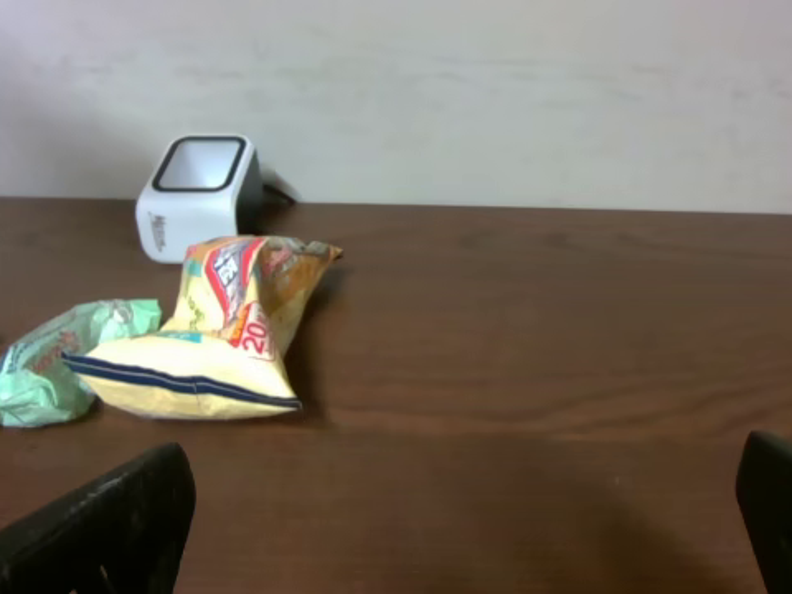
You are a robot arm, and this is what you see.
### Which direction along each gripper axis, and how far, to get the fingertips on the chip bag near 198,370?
14.0 centimeters left, 8.6 centimeters down and 17.2 centimeters forward

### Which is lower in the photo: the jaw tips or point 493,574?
point 493,574

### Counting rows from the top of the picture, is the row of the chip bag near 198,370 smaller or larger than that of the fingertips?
smaller

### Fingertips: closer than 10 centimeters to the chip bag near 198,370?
nope

